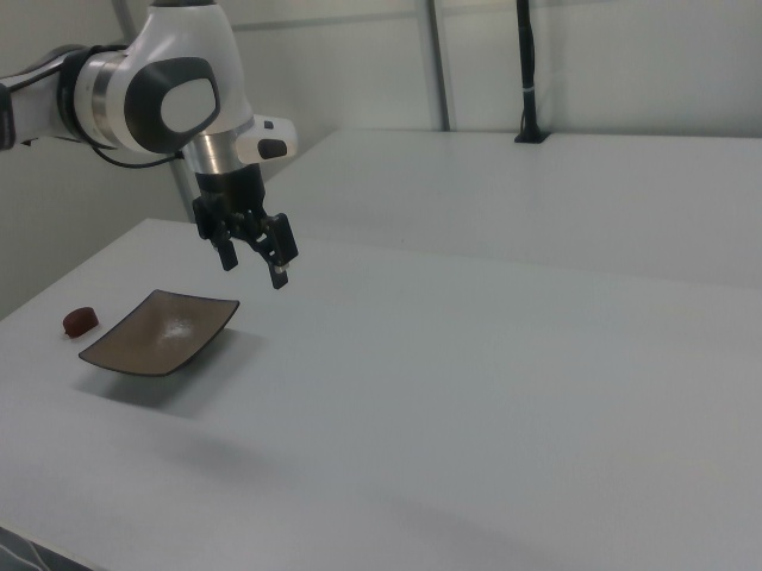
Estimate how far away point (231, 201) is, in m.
0.84
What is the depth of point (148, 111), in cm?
68.8
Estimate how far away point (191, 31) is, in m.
0.72
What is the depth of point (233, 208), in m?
0.85
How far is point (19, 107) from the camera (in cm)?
69.6
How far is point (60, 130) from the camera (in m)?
0.74
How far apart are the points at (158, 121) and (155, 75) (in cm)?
4.3
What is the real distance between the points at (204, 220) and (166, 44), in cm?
26.8
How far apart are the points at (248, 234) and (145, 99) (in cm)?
23.3
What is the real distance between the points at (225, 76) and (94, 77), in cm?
13.1
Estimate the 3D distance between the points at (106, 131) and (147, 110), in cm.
5.7
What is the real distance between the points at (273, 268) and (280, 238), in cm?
5.1
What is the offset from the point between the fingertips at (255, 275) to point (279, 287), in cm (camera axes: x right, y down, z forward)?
3.6, 1.6, -3.2
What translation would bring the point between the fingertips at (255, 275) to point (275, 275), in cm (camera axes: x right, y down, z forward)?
3.3, 0.1, -4.3
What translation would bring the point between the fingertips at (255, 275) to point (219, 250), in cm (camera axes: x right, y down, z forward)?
-4.6, -3.3, -0.2
